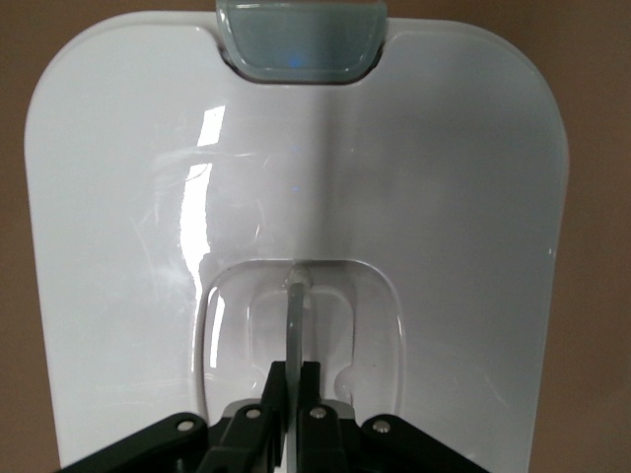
Find the distance between the surface at (349,26) and the surface at (408,294).
A. 81 mm B. 118 mm
B.
Check whether the surface at (507,318) lies at a greater depth than the surface at (195,109).
A. No B. Yes
B.
Quick one: depth of the surface at (437,172)?
A. 79 mm B. 364 mm C. 783 mm D. 169 mm
D.
The surface at (408,294) and the surface at (349,26): which one is nearer to the camera?
A. the surface at (408,294) B. the surface at (349,26)
B.
Depth to the surface at (481,190), please.
A. 119 mm B. 82 mm C. 172 mm
C.
